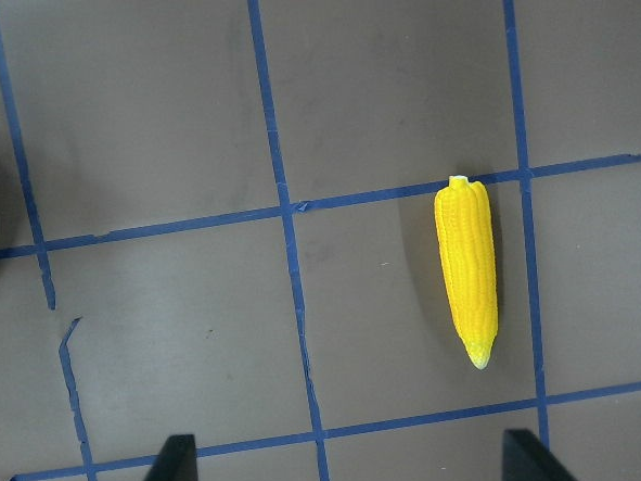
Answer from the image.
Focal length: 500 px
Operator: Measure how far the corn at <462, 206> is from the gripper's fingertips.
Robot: 33.5 centimetres.
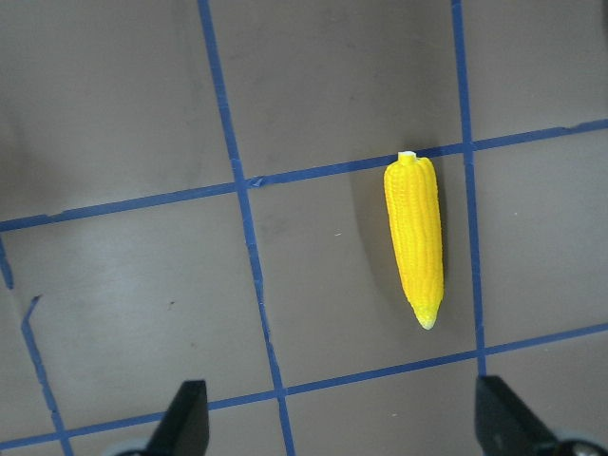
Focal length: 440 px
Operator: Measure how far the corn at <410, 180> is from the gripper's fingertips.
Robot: 28.3 centimetres.
